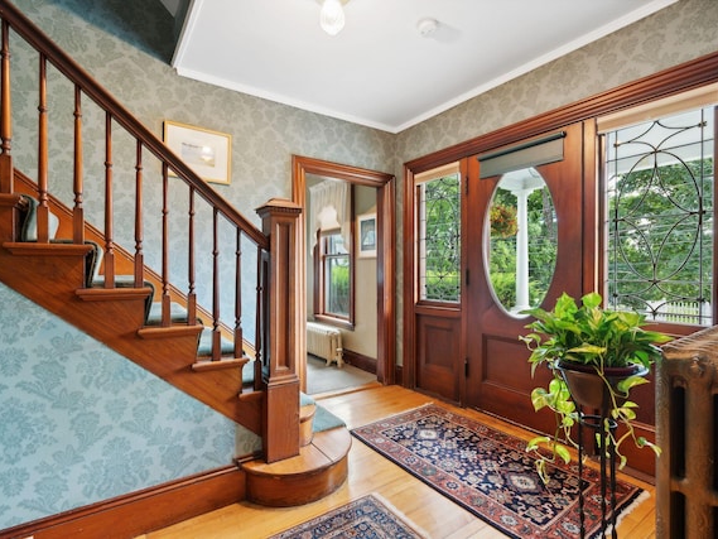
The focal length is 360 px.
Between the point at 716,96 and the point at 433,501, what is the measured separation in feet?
8.20

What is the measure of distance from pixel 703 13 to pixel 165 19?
3.28 metres

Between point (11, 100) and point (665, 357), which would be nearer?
point (665, 357)

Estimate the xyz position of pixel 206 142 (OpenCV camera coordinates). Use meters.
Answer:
(-1.15, -0.96, 2.71)

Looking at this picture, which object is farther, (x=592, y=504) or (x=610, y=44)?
(x=610, y=44)

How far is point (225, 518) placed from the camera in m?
1.71

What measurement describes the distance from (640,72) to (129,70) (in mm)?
3217

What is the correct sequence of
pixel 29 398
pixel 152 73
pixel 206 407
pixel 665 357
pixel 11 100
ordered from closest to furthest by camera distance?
pixel 665 357
pixel 29 398
pixel 206 407
pixel 11 100
pixel 152 73

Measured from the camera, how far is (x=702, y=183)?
1.91m

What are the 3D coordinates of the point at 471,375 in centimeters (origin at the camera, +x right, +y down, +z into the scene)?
(94, 89, 302)

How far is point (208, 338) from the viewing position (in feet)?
7.28

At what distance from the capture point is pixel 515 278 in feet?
9.06

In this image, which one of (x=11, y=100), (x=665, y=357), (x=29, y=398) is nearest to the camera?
(x=665, y=357)

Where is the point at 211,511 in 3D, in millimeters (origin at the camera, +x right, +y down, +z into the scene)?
(-716, 1173, 1742)

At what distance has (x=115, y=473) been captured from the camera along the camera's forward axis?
156 centimetres

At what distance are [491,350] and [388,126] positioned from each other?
2.38 metres

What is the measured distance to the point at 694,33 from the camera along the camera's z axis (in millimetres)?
1908

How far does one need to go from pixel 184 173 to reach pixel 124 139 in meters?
1.15

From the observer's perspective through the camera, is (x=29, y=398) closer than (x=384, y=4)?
Yes

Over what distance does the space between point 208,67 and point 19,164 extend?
4.45 ft

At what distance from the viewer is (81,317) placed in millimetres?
1478

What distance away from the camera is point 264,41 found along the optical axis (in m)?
2.34

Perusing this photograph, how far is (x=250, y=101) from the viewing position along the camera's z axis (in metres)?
2.93
